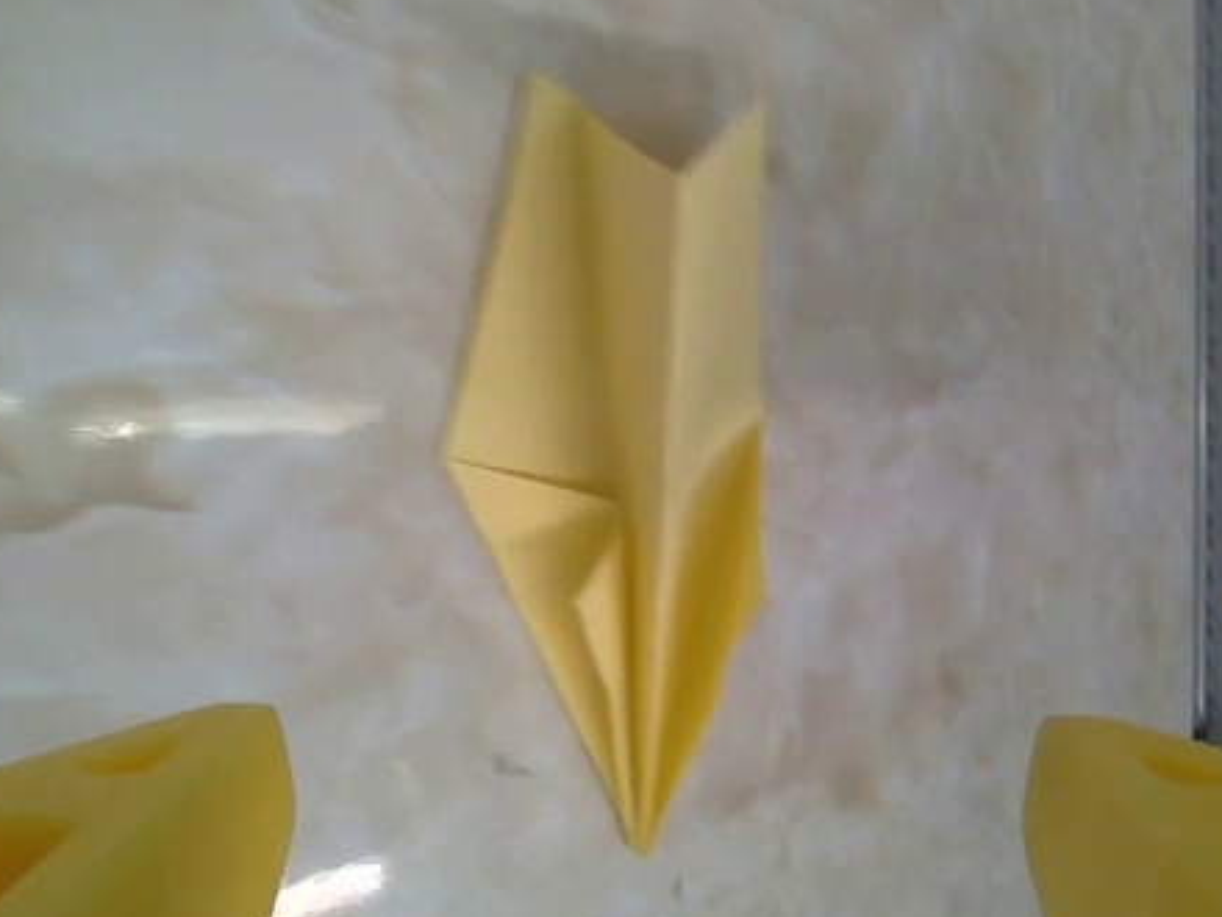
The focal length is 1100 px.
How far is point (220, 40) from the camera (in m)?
0.214
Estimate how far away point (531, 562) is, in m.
0.272
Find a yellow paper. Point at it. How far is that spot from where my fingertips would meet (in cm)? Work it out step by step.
Where the fingertips would meet: at (660, 764), depth ≈ 9.4 cm
Yellow paper: at (604, 432), depth ≈ 28.9 cm
Ahead = object depth - fingertip depth = 28.9 - 9.4 = 19.5 cm
Right of the fingertips ≈ -1.3 cm
Down from the fingertips ≈ -1.7 cm
Total distance = √(ahead² + right² + down²) = √(19.5² + (-1.3)² + (-1.7)²) = 19.6 cm
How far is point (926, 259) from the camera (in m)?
0.404
